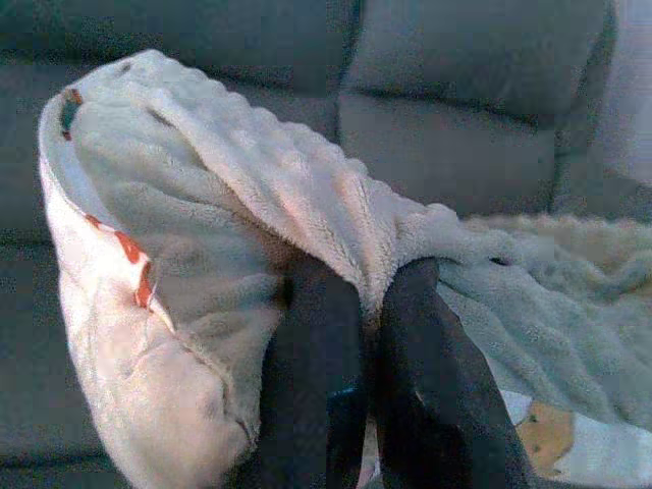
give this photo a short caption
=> gripper holding a fuzzy blanket
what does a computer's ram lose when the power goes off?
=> the data stored in it
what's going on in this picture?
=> a dark two-fingered gripper is pinching a soft, pale fuzzy cloth in front of a grey cushioned seat.
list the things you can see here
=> fuzzy pale blanket, dark gripper fingers, grey padded seat
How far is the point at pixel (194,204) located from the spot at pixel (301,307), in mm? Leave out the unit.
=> 45
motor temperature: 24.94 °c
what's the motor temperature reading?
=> 24.94 °c
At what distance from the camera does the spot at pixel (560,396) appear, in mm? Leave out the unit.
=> 98
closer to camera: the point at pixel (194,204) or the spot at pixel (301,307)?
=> spot at pixel (301,307)
